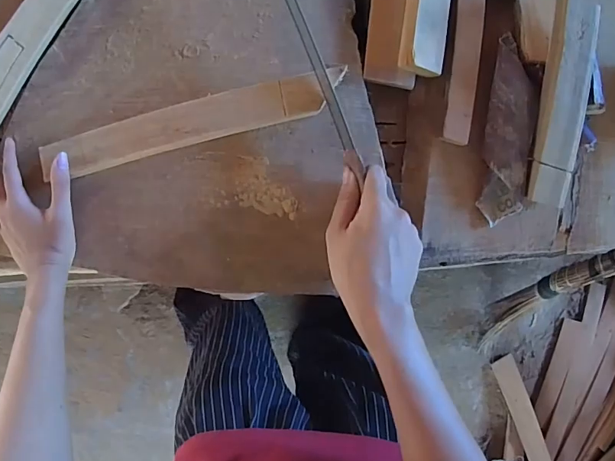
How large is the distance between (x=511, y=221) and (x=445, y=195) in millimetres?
78

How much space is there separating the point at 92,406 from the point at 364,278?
1.25 metres

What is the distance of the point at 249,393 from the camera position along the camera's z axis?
55.9 cm

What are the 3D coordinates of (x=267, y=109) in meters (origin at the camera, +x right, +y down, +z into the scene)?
(-0.033, -0.106, 0.400)

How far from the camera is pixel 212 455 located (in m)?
0.47

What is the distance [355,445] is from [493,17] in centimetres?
48.3

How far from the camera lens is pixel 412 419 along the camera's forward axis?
36.9 centimetres

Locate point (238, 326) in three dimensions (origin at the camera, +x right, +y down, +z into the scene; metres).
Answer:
(-0.107, 0.151, 0.722)

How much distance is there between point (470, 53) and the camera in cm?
42.5

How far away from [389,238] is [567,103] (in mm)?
235

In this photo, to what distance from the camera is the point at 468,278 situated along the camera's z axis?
4.444ft

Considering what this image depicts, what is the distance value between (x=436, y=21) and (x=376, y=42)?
0.208ft

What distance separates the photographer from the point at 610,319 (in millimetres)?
1407

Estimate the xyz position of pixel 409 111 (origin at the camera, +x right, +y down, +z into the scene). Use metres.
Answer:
(0.104, -0.121, 0.459)

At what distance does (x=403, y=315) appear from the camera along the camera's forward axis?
37.5 centimetres

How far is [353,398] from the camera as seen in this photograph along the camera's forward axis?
59.0 cm

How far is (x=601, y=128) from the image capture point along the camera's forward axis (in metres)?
0.45
